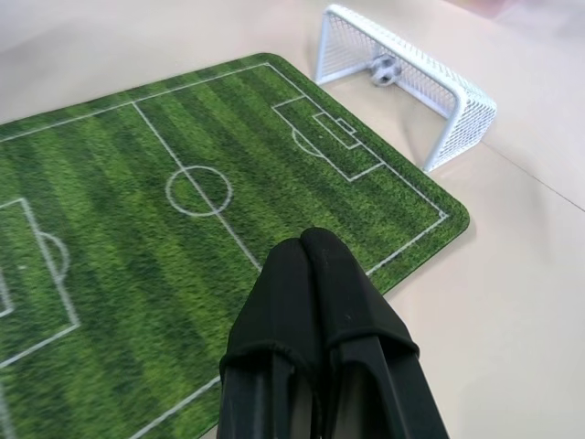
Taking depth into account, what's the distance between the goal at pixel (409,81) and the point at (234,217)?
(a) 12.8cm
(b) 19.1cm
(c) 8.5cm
(b)
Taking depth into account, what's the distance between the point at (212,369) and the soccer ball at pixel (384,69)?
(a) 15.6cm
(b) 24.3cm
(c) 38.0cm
(b)
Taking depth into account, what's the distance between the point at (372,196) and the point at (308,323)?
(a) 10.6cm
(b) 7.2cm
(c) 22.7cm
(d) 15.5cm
(d)
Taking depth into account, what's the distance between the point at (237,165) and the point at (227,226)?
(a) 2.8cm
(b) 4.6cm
(b)
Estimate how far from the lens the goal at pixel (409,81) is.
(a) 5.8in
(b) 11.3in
(b)
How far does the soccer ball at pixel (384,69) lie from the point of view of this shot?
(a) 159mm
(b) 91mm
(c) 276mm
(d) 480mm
(c)
